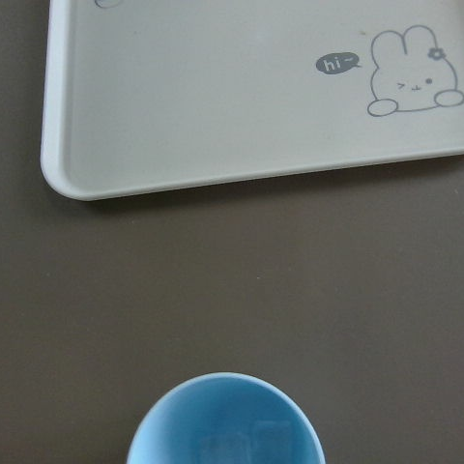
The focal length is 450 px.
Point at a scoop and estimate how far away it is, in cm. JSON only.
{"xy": [225, 418], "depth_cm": 23.7}
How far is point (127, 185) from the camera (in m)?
0.298
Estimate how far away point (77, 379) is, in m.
0.270
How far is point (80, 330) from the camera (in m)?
0.278
